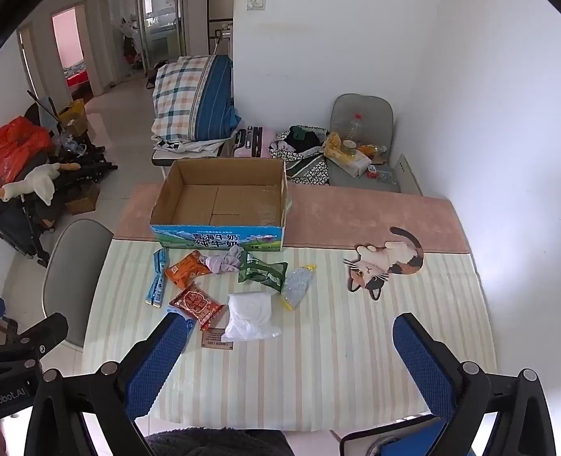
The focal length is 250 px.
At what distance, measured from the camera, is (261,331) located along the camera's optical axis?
1.602ft

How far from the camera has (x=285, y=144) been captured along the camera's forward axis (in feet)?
4.559

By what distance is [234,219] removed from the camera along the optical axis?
0.700 meters

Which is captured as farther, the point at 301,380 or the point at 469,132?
the point at 469,132

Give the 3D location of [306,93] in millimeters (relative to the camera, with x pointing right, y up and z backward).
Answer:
(140, 768, -1258)

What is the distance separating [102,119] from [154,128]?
236.4 cm

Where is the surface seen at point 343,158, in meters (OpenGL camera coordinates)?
(0.336, 0.375, -1.269)

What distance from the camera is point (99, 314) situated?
1.653ft

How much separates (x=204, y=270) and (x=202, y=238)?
0.081 m

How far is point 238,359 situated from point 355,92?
1396 millimetres

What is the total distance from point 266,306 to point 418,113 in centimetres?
122.5

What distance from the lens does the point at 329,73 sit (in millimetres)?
1145

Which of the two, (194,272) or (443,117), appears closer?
(194,272)

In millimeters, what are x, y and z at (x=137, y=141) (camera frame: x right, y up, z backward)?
(-1490, 925, -2163)

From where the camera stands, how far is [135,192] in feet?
2.495

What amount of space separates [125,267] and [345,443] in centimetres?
93.0

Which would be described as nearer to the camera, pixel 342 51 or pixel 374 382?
pixel 374 382

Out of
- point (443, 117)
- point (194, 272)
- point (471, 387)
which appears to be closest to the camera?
point (471, 387)

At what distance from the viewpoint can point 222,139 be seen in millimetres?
1343

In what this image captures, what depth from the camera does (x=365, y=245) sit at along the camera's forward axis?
0.685 meters

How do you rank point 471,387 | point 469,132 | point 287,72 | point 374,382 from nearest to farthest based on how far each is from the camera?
1. point 471,387
2. point 374,382
3. point 469,132
4. point 287,72

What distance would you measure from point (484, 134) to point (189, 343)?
111.5 centimetres

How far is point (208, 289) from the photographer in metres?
0.582
